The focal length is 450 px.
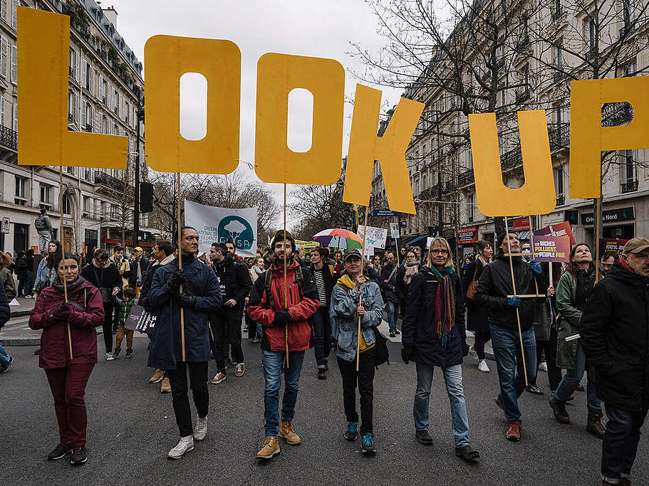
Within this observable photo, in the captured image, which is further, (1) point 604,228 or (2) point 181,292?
(1) point 604,228

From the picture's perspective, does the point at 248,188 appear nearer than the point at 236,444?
No

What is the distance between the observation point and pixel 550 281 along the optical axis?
5.20 meters

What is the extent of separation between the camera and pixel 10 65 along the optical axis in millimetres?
26537

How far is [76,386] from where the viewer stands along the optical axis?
3863 mm

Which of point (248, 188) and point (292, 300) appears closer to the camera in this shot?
point (292, 300)

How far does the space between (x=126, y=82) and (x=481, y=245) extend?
4596cm

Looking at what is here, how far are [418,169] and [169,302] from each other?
3877 centimetres

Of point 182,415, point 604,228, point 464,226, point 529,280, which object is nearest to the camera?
point 182,415

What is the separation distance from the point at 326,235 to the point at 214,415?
414 inches

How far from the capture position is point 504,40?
12.9 metres

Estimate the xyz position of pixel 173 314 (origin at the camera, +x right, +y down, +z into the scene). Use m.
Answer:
(-1.34, 0.63, 4.02)

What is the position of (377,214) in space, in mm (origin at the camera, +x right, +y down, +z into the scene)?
(1774, -946, 14961)

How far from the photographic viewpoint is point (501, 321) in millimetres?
4566

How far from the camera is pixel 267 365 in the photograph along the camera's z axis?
13.2 ft

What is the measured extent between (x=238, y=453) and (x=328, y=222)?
29.5 m

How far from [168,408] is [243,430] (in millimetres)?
1174

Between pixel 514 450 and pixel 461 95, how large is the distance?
1113 centimetres

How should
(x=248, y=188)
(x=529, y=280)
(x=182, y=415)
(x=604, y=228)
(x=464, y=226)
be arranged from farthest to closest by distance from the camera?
1. (x=248, y=188)
2. (x=464, y=226)
3. (x=604, y=228)
4. (x=529, y=280)
5. (x=182, y=415)

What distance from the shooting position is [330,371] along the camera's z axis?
22.3ft

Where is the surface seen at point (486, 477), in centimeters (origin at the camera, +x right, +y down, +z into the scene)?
(126, 182, 350)

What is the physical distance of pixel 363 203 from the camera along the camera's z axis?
4.91m

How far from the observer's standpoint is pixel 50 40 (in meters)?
3.96
